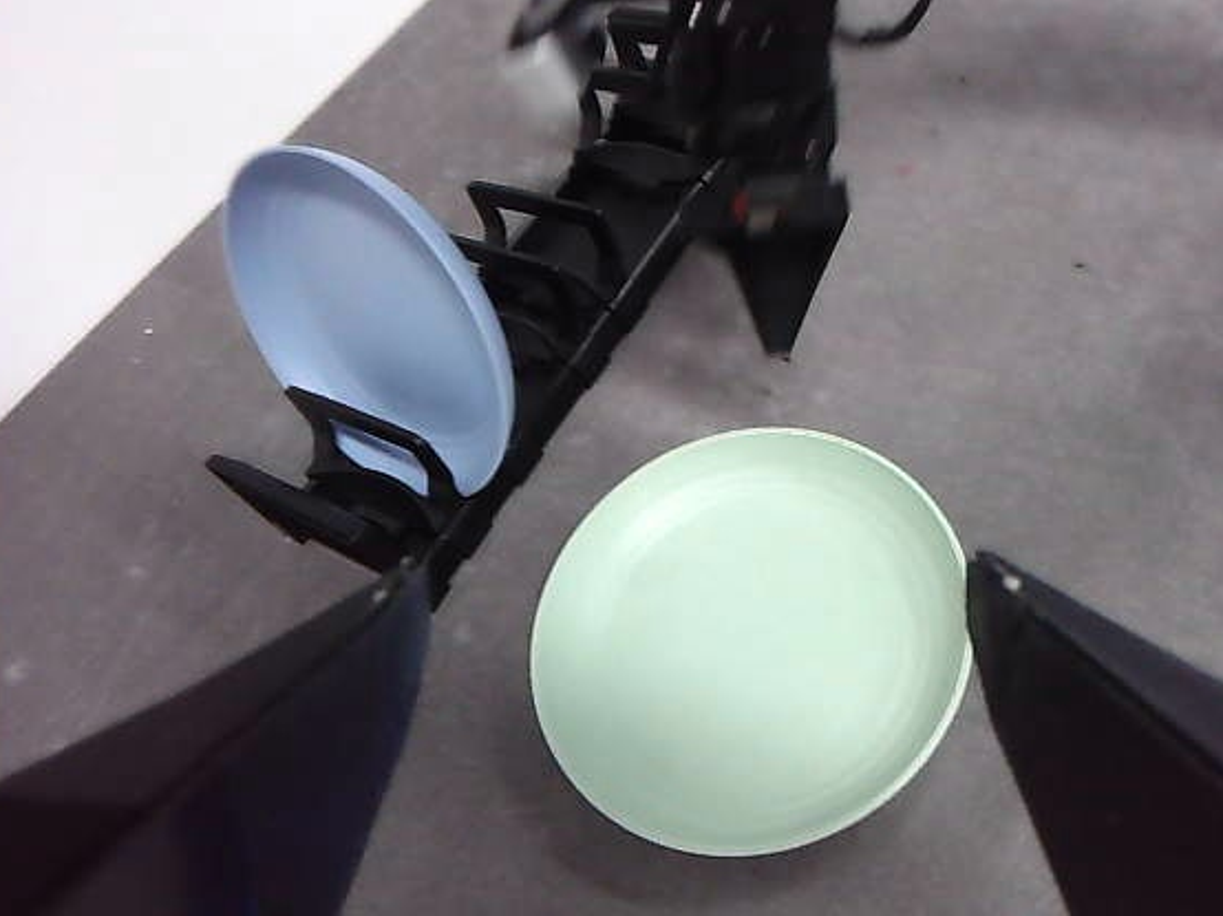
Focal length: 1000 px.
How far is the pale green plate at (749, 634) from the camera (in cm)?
46.5
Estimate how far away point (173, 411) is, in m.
0.673
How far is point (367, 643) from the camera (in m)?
0.109
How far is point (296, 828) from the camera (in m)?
0.096
